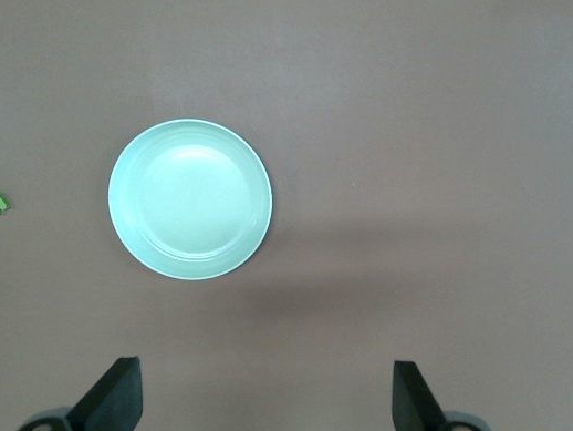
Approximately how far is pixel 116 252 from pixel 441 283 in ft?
1.416

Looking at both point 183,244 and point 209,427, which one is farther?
point 209,427

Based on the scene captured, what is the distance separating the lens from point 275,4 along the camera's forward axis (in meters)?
0.514

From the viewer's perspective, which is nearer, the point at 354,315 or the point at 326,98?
the point at 326,98

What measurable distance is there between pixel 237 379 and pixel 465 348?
0.317 metres

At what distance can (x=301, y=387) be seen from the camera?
590 millimetres

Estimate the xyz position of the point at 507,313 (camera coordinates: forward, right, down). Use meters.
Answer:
(0.575, 0.302, 0.133)

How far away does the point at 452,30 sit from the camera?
0.519m

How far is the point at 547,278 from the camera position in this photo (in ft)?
1.863

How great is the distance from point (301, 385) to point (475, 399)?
24.7 cm

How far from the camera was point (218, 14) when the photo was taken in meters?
0.516

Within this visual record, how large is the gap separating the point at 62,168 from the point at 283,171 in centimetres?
27.9

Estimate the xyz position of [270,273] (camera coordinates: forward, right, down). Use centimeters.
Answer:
(56.6, -2.1, 7.6)

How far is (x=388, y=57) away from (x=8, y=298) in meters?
0.582

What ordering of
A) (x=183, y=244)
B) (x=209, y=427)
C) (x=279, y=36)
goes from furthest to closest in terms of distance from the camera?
1. (x=209, y=427)
2. (x=183, y=244)
3. (x=279, y=36)

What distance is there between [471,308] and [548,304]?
10.7 cm

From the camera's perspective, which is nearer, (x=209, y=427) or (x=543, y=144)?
(x=543, y=144)

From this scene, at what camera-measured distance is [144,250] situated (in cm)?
54.6

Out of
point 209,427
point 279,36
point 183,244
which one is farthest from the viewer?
point 209,427

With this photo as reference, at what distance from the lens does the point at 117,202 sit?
53.2 centimetres

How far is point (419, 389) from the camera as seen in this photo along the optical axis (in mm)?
125

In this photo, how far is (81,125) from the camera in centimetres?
53.7

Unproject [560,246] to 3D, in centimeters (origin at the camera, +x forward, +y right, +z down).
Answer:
(56.1, 36.9, 4.2)
